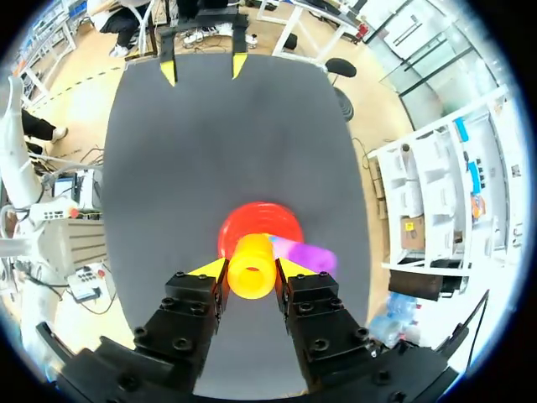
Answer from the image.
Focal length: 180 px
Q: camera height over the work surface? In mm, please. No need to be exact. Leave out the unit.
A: 352
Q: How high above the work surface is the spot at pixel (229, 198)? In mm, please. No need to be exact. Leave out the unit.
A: 0
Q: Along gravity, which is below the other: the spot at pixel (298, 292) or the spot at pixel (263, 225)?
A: spot at pixel (263, 225)
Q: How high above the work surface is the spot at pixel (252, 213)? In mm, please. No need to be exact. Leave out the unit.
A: 19
